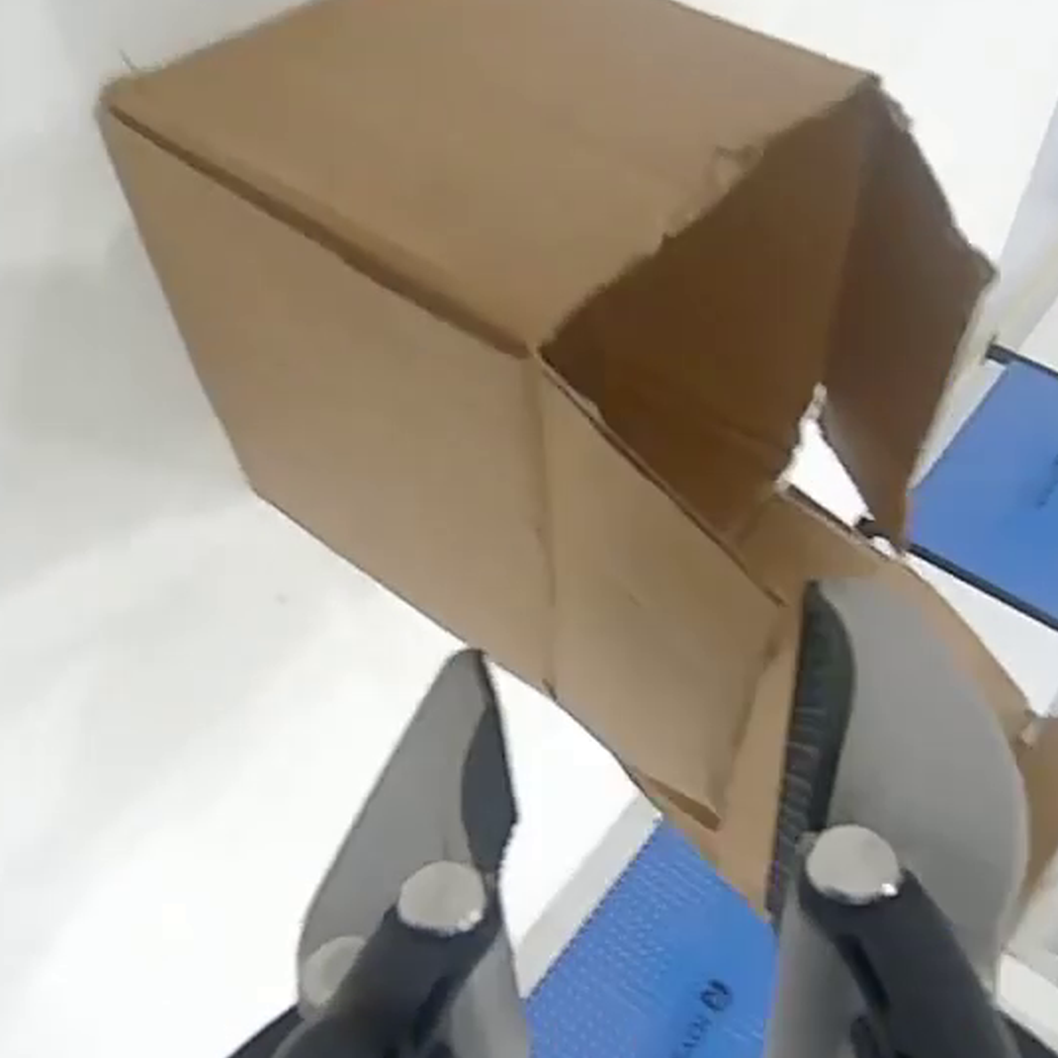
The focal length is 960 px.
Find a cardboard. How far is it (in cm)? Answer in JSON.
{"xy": [513, 256], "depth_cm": 11.2}
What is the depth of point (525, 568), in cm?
14.2
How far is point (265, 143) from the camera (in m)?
0.118
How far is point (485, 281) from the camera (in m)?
0.109
